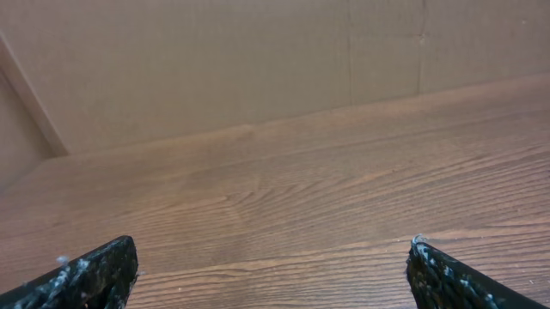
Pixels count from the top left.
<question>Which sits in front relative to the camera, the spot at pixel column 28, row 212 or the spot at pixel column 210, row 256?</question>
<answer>spot at pixel column 210, row 256</answer>
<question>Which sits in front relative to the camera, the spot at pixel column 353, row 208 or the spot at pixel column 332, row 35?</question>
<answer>spot at pixel column 353, row 208</answer>
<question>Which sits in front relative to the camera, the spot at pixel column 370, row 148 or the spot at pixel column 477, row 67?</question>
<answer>spot at pixel column 370, row 148</answer>
